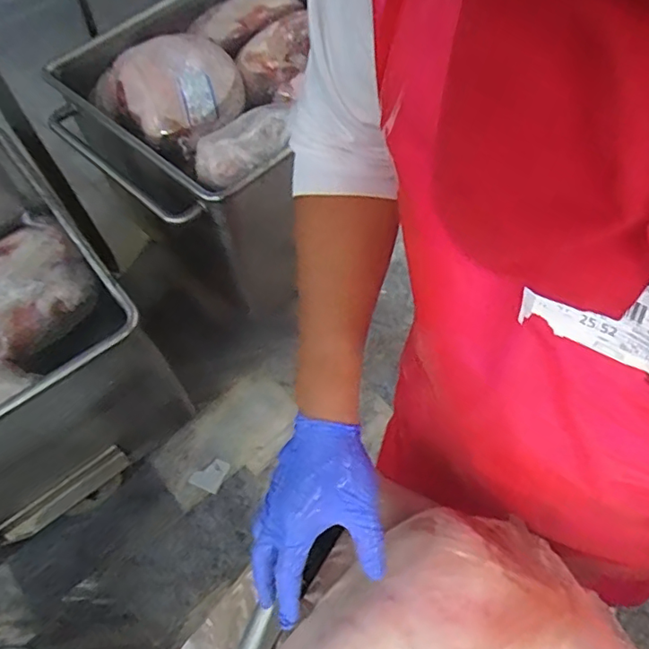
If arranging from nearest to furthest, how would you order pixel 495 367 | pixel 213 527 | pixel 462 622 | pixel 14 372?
1. pixel 495 367
2. pixel 462 622
3. pixel 14 372
4. pixel 213 527

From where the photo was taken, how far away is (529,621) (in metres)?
0.43

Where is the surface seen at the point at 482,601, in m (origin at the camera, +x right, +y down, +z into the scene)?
(0.129, 0.225, 0.438)

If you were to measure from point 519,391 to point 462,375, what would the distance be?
6.9cm

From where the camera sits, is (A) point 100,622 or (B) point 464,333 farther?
(A) point 100,622

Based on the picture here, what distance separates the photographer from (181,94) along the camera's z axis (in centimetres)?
111.3

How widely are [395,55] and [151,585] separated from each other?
133.3 cm

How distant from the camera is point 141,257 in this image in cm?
175.3

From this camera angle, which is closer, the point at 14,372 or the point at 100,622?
the point at 14,372

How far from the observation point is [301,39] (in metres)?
1.26

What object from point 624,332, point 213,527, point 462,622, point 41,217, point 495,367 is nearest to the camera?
point 624,332

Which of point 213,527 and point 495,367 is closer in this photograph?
point 495,367

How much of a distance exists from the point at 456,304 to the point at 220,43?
3.707 ft

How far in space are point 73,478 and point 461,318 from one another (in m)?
1.01

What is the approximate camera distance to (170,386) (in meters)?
1.11

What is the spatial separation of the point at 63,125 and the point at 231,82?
0.40 m

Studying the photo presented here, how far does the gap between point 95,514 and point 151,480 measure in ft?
0.50

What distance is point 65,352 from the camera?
1.17m

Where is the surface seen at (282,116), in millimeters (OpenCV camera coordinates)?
(-81, -405, 1052)

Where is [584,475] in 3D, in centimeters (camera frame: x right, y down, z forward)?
(17.3, 10.0, 35.8)

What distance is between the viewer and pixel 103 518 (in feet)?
4.49

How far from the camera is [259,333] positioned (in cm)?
157.5

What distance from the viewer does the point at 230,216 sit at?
41.05 inches
